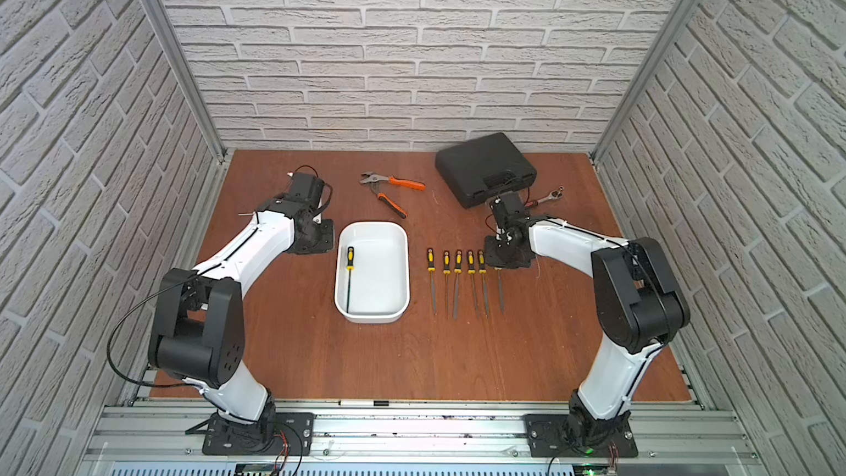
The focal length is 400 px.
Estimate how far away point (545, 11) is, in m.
0.93
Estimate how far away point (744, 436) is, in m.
0.77
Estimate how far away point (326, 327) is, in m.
0.89
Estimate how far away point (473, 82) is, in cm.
108.4
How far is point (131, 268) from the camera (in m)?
0.85
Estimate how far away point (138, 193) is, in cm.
86.8
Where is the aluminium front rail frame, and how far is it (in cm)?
(430, 431), 77.4 cm
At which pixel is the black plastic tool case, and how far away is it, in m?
(476, 170), 1.127 m
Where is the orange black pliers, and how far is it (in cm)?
(374, 179), 115.0 cm
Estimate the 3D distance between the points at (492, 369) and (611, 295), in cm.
40.9
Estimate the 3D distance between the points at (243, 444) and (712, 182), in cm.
104.3
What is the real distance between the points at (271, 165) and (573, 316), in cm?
91.1
